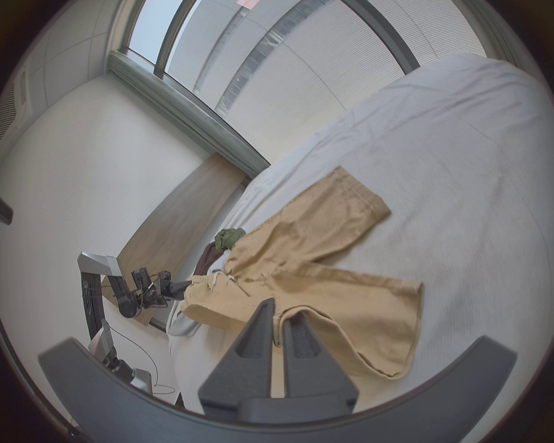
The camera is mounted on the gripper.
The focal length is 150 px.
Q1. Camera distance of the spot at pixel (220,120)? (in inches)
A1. 46.9 inches

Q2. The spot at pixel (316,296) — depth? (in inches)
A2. 7.1 inches

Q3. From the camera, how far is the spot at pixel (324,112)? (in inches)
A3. 37.7 inches

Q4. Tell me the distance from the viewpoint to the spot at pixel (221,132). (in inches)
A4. 45.5 inches

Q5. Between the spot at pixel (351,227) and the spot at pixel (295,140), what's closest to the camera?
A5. the spot at pixel (351,227)

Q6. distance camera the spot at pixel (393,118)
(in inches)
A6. 12.3 inches

